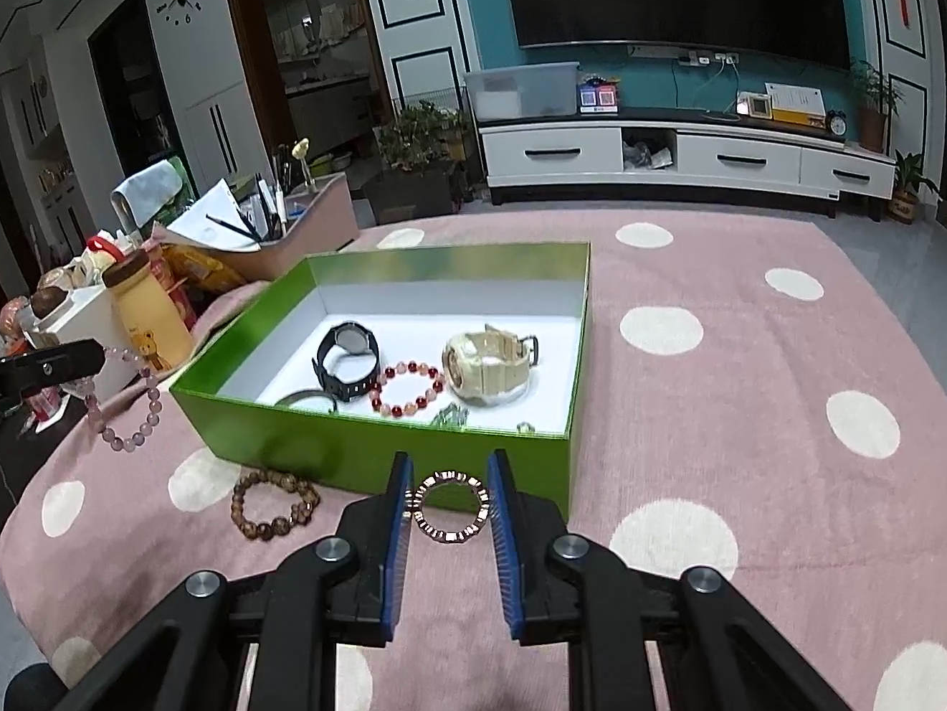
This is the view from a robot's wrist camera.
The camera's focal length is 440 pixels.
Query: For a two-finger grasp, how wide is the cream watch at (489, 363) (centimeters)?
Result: around 6.6 centimeters
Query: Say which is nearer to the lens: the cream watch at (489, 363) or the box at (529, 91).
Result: the cream watch
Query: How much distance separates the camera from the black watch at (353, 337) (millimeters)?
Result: around 379 millimeters
